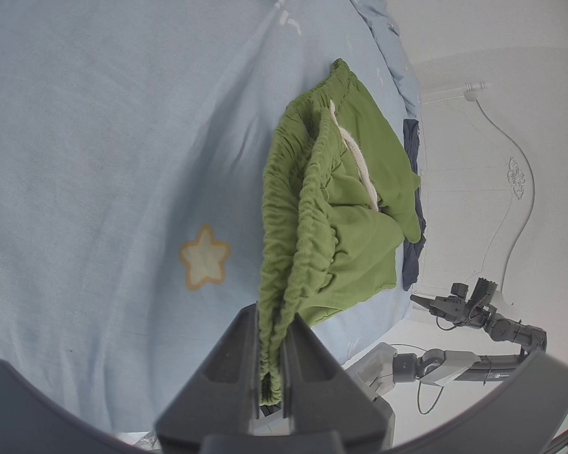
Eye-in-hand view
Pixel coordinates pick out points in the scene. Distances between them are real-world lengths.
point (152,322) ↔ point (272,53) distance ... 9 inches
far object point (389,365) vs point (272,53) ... Point (389,365)
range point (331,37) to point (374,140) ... 7 inches
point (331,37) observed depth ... 9 inches
